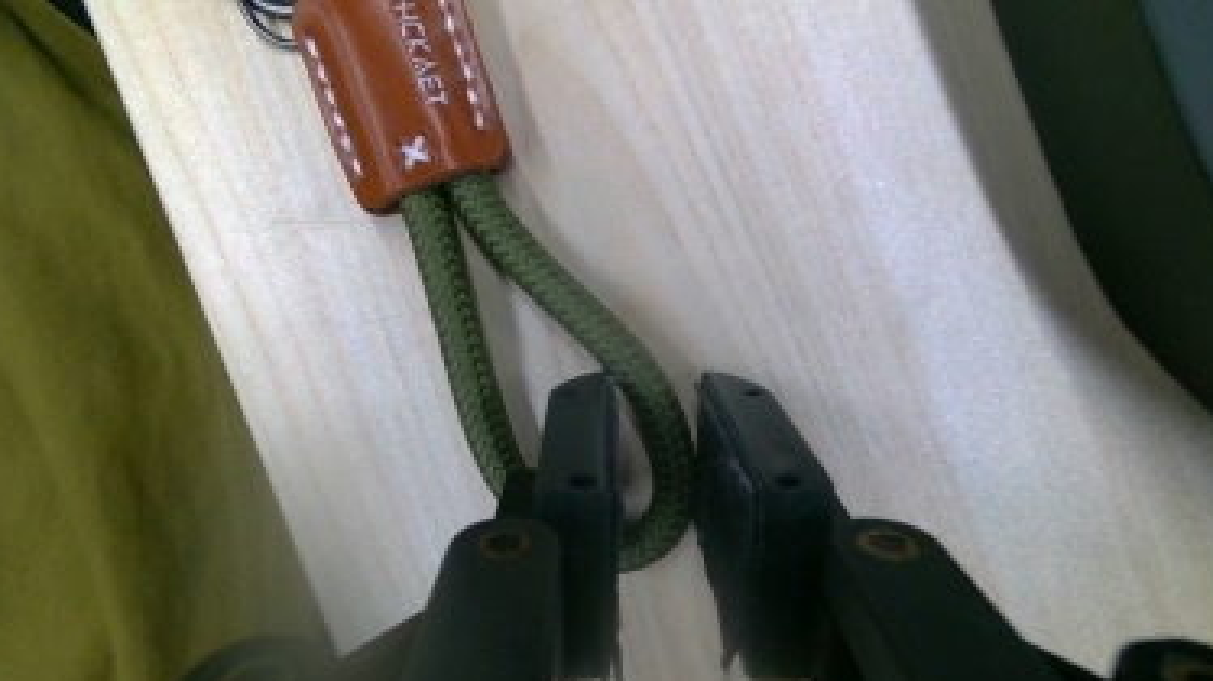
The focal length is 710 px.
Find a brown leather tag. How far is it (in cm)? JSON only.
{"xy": [387, 50], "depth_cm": 10.3}
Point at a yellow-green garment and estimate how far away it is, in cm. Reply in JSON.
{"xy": [102, 559], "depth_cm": 16.7}
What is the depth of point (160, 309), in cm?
17.6
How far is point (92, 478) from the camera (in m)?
0.166
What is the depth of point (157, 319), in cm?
17.5
